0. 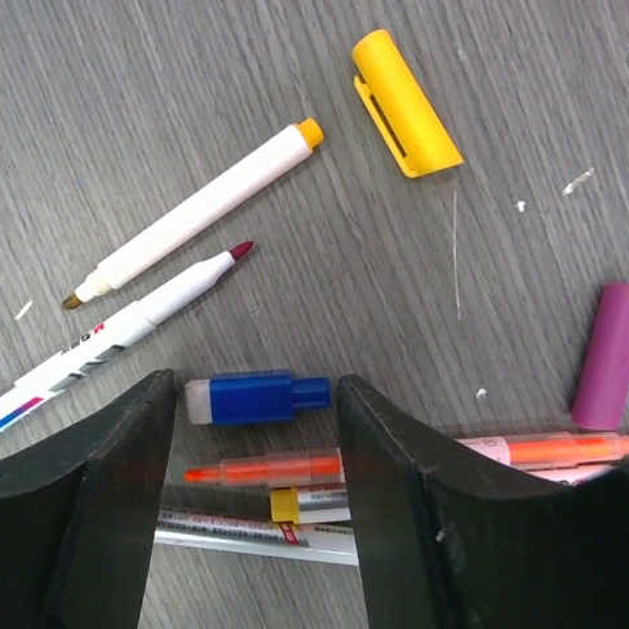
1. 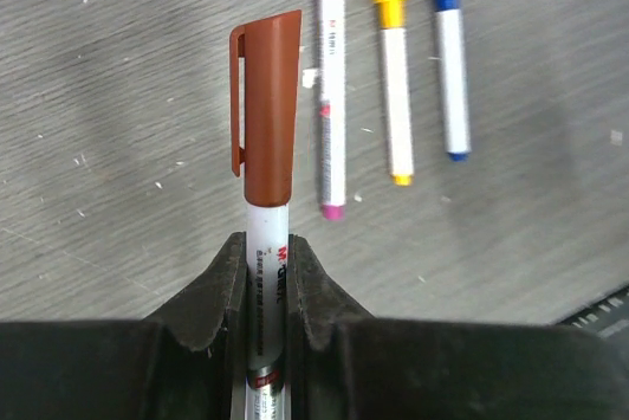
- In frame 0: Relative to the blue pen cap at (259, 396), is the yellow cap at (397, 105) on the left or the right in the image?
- right
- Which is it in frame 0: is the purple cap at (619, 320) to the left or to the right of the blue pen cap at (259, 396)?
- right
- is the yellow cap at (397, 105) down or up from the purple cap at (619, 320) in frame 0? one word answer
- up
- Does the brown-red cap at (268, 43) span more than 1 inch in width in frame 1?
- no
